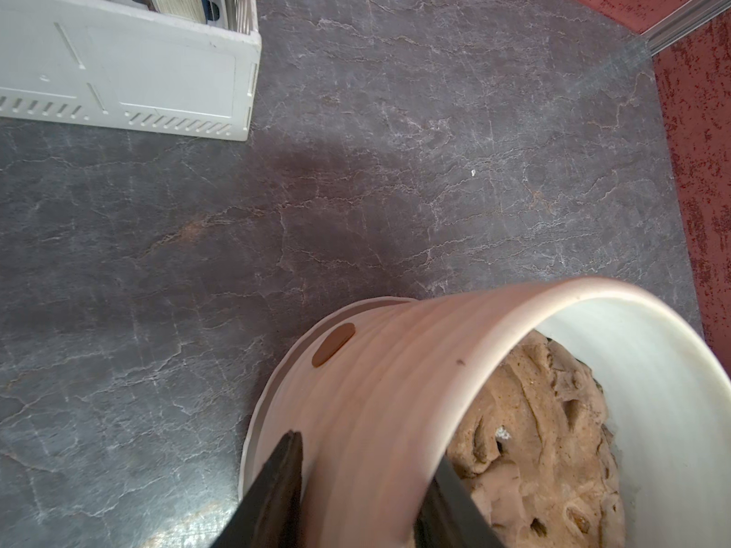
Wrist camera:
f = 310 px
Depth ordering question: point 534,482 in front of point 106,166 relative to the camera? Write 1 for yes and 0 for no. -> 1
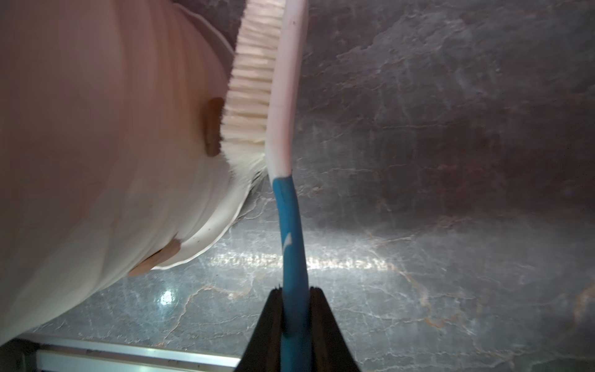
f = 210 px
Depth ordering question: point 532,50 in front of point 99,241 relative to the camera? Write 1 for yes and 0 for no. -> 0
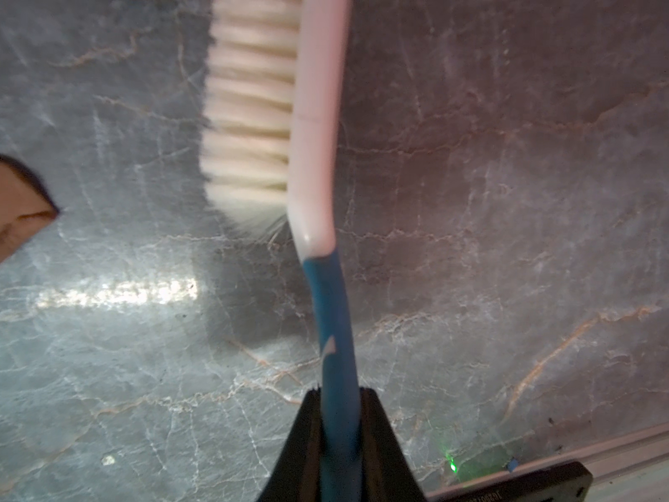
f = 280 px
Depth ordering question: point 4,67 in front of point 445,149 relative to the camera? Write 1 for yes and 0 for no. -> 1
